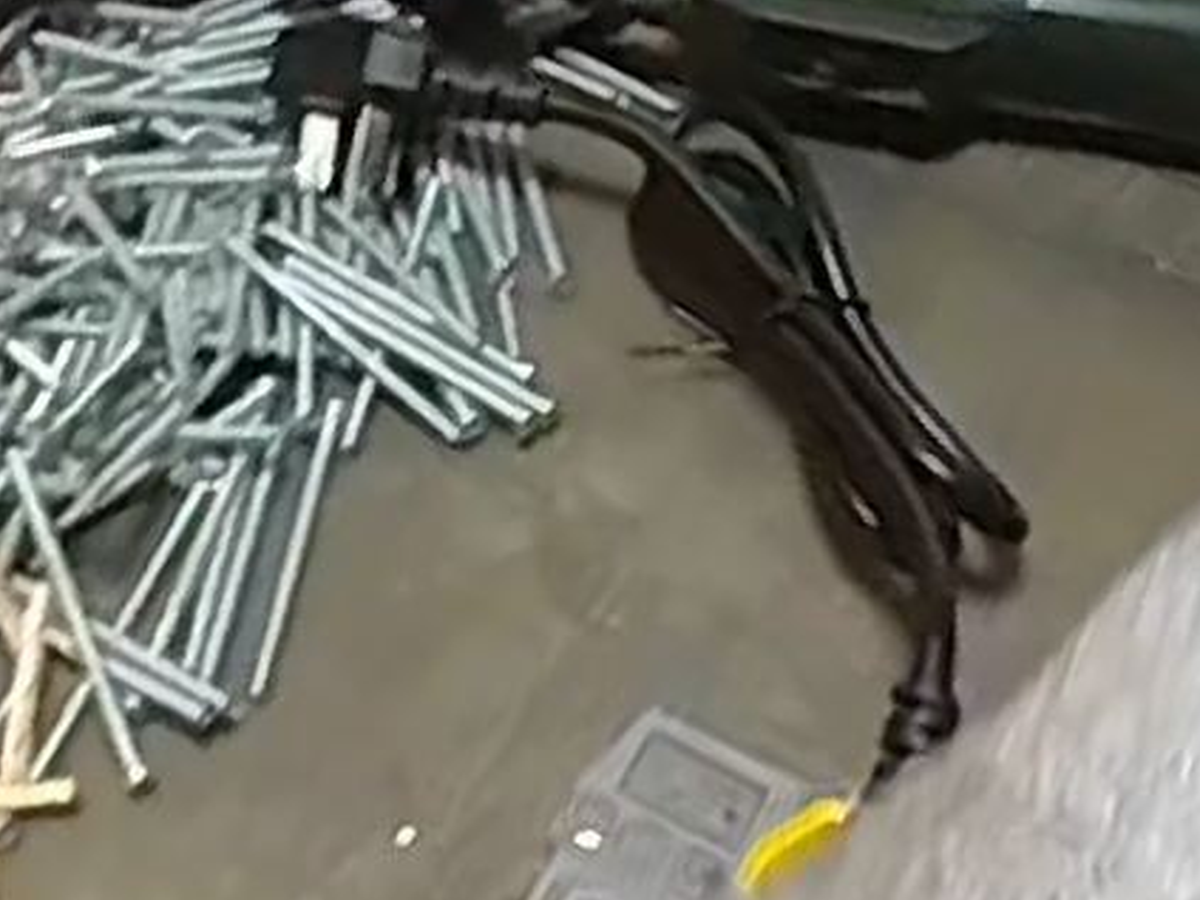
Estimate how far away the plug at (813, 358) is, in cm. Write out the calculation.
Endpoints: (303, 16), (935, 744)
Physical span ~ 18.9 cm
Span in the image = sqrt((935 - 303)**2 + (744 - 16)**2) = 964 px
Focal length ~ 2020 px
Depth = focal length * physical span / span in the image = 2020 * 18.9 / 964 = 39.6 cm
